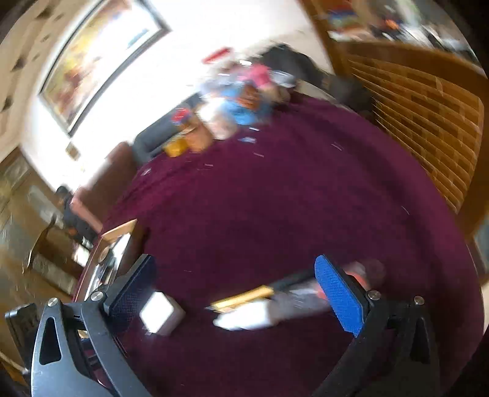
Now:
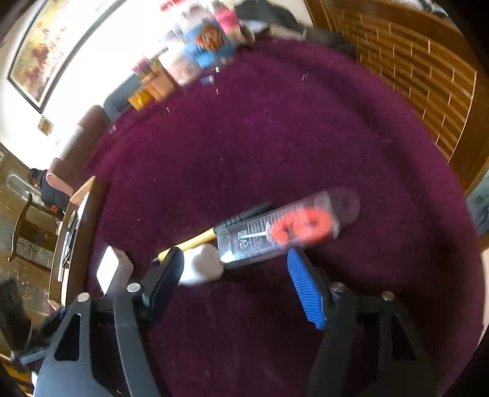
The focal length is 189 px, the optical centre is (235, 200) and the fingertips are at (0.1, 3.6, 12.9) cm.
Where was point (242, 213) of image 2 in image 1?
[292, 275]
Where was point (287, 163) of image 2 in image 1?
[323, 231]
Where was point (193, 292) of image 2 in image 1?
[252, 335]
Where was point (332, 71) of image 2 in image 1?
[361, 142]
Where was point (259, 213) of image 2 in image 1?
[308, 277]
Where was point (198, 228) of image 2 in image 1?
[249, 284]
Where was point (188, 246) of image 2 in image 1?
[246, 300]
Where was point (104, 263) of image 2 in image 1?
[152, 306]
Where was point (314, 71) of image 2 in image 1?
[344, 142]
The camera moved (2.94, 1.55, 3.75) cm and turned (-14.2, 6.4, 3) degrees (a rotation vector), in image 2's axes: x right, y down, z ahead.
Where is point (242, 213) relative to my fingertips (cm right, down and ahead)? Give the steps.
In image 1: (292, 275)
Lens distortion: too large to triangulate
Depth by eye ≈ 14.9 cm
Right of the camera = (x - centre x) * depth / focal length = (242 - 235) * 14.9 / 189 = 0.6 cm
Down from the camera = (y - centre y) * depth / focal length = (213 - 200) * 14.9 / 189 = 1.0 cm
From the fingertips = (right, down, depth) - fingertips = (0.6, 1.0, 14.9) - (0.1, 3.6, 12.9) = (0.5, -2.6, 2.0) cm
Would closing now pinch that exact spot? no
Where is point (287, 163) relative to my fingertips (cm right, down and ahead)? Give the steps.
In image 1: (323, 231)
Lens distortion: too large to triangulate
Depth by eye ≈ 16.3 cm
Right of the camera ≈ 4.7 cm
Down from the camera ≈ -3.3 cm
From the fingertips = (right, down, depth) - fingertips = (4.7, -3.3, 16.3) - (0.1, 3.6, 12.9) = (4.6, -6.9, 3.4) cm
Would closing now pinch that exact spot? no
